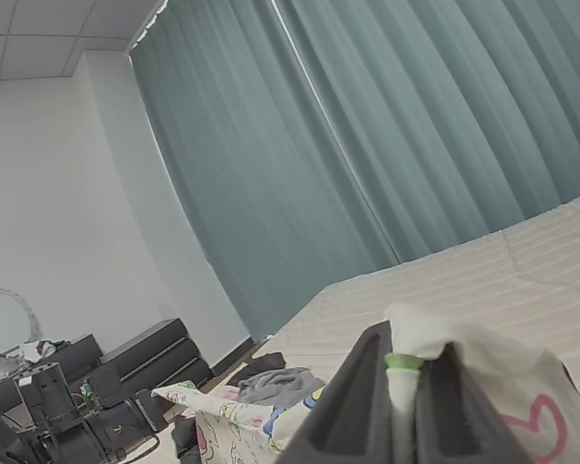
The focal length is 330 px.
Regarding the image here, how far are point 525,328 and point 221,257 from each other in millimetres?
2501

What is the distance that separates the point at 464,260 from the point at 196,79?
225.0 cm

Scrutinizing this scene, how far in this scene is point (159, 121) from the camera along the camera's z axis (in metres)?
2.864

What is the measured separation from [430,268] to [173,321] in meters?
2.101

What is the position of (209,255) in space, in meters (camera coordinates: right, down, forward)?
(-0.683, 0.208, 2.961)

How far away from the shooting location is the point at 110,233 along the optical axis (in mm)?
2879

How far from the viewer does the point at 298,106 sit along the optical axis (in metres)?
1.905

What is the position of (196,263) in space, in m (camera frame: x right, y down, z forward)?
(-0.793, 0.273, 2.935)

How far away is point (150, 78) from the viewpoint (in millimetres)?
2798

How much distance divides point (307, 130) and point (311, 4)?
73.9 cm

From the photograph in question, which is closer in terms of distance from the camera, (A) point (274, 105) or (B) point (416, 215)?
(B) point (416, 215)

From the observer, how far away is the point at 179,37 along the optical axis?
7.932 feet

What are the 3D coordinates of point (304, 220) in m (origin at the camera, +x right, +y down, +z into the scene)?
(0.091, -0.070, 2.181)

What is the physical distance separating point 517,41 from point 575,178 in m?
0.705

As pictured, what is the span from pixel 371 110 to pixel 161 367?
2.299 m

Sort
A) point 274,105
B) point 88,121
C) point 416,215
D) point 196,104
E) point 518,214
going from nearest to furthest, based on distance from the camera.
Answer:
point 518,214 → point 416,215 → point 274,105 → point 196,104 → point 88,121

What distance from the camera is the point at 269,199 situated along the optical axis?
2.316m

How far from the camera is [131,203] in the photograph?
8.833 feet

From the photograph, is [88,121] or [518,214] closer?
[518,214]

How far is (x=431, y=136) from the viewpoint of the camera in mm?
1489

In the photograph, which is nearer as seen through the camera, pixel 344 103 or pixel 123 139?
pixel 344 103

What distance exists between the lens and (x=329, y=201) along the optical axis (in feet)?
6.553

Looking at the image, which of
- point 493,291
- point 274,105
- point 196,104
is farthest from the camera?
point 196,104
